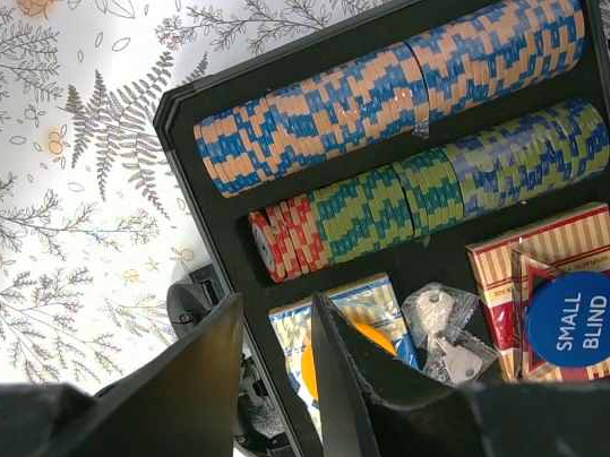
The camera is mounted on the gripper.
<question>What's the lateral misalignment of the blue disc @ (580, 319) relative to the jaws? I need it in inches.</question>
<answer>Approximately 5.6in to the right.</answer>
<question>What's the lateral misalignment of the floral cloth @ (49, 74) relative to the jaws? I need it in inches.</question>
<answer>Approximately 5.4in to the left.</answer>
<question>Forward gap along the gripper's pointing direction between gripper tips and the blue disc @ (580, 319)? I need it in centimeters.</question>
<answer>Approx. 2.5cm.</answer>
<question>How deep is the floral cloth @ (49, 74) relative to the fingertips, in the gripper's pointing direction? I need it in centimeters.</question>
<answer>17.3cm in the pointing direction.</answer>
